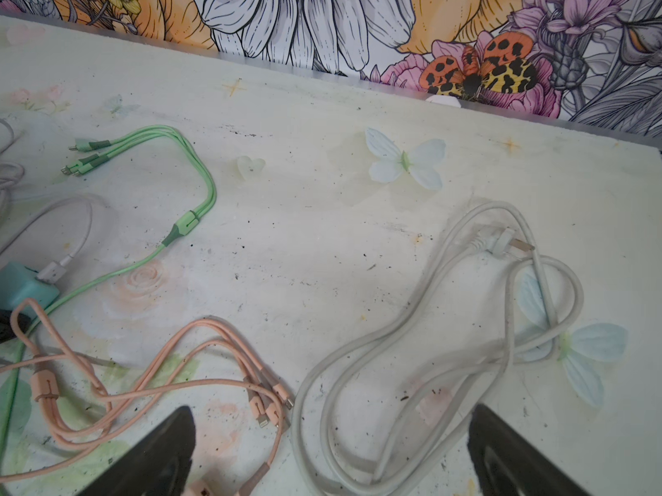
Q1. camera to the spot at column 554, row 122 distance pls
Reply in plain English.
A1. The camera is 41.5 cm from the spot at column 554, row 122.

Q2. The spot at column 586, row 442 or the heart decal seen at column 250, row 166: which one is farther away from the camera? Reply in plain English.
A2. The heart decal seen at column 250, row 166 is farther.

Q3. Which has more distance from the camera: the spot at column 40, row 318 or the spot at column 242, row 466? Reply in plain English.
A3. The more distant is the spot at column 40, row 318.

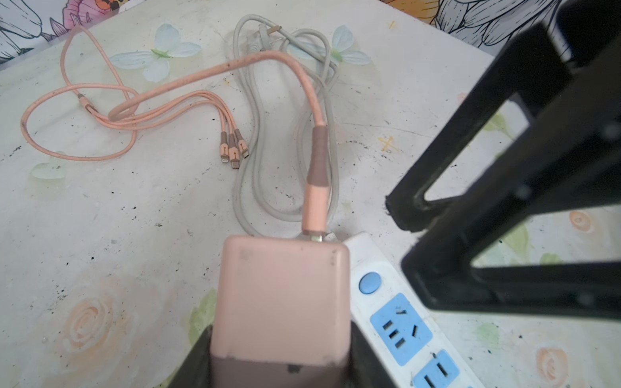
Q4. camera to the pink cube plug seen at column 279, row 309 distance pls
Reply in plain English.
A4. The camera is 7.7 cm from the pink cube plug seen at column 279, row 309.

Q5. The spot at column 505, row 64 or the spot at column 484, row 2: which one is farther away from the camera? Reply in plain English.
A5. The spot at column 484, row 2 is farther.

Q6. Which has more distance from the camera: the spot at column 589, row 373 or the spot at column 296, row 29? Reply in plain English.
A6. The more distant is the spot at column 296, row 29.

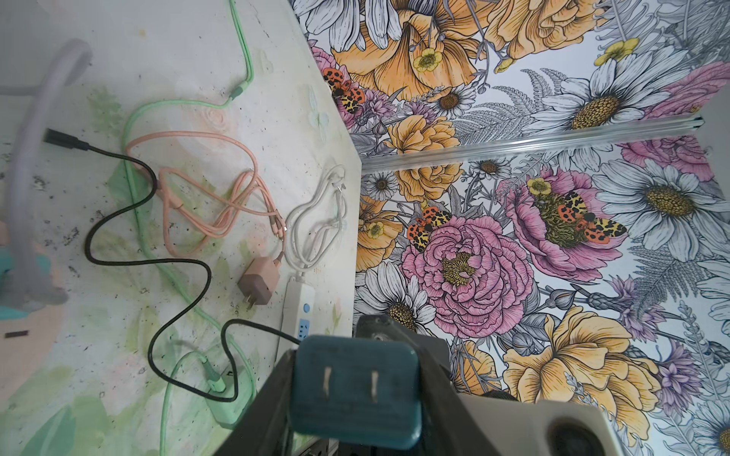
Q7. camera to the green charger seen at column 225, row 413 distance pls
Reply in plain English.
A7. The camera is 26.5 cm from the green charger seen at column 225, row 413.

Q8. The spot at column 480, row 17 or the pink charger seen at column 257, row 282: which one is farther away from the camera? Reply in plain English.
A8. The spot at column 480, row 17 is farther.

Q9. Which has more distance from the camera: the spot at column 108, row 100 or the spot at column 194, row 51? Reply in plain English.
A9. The more distant is the spot at column 194, row 51.

